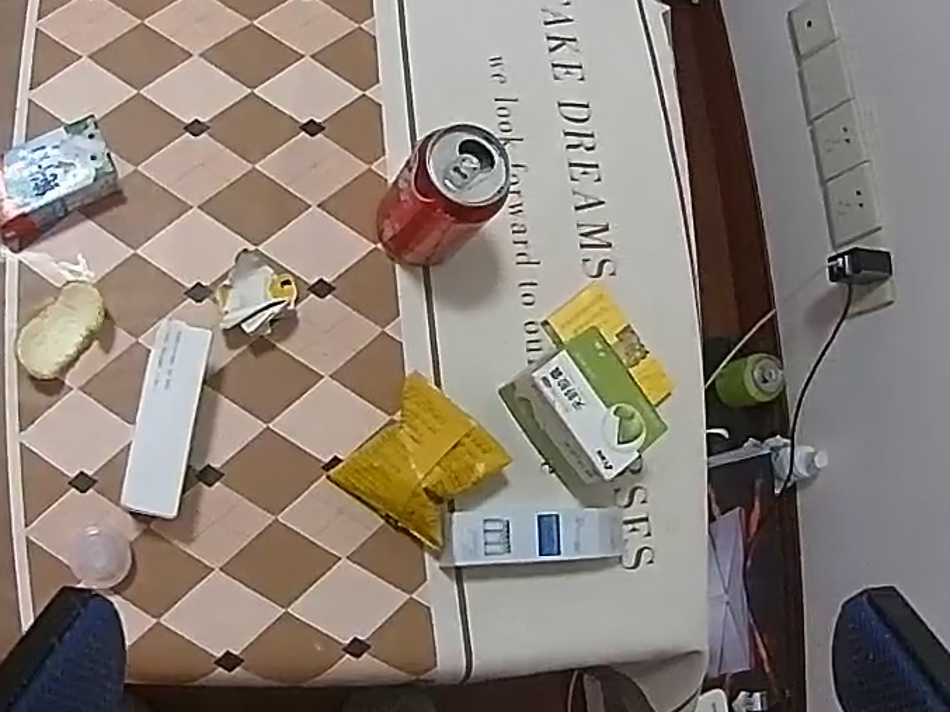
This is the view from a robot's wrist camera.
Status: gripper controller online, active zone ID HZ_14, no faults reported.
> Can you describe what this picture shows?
A table with a diamond-patterned cloth holds a drink can, several small boxes, crumpled yellow packaging and other small items, with a wall and power sockets to the right.
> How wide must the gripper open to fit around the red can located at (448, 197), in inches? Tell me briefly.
About 2.4 inches, judging by the image.
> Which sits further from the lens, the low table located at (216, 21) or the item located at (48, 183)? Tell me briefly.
The low table, by depth.
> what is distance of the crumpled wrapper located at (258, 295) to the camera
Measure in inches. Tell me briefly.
Looks like 22.0 inches.
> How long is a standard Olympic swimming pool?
A standard Olympic swimming pool is 50 metres long.
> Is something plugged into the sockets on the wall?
Yes, a black plug or adapter is plugged in on the wall.
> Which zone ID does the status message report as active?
The active zone ID is HZ_14.
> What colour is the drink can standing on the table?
Red
